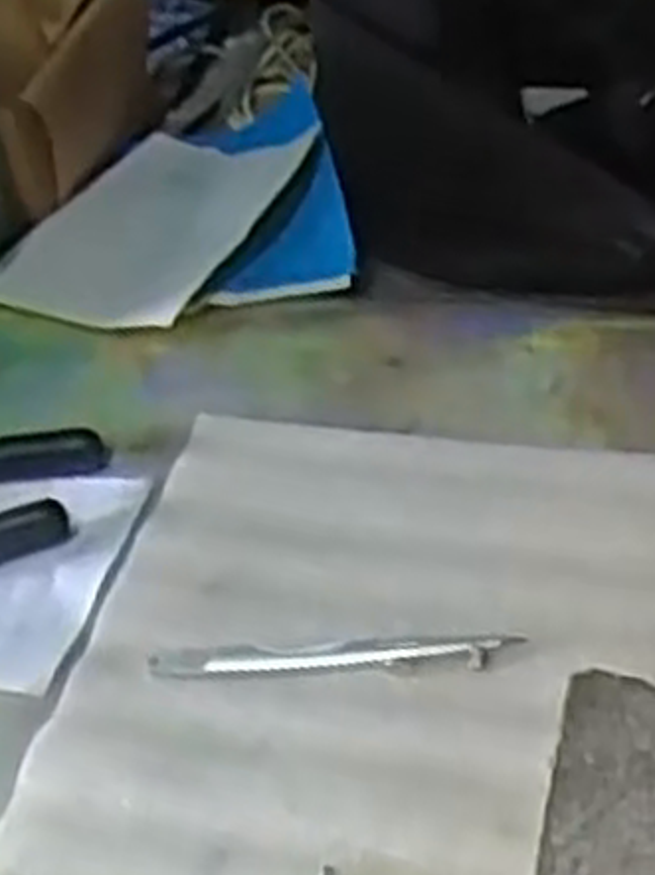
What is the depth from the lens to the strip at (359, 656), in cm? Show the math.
Edge pixels: (148, 666), (521, 646)
Real size across the view ≈ 10.8 cm
Size in the image = √((521 − 148)² + (666 − 646)²) = 374 px
Focal length ≈ 1520 px
Distance from the camera = focal length × real size / size in the image = 1520 × 10.8 / 374 = 43.9 cm
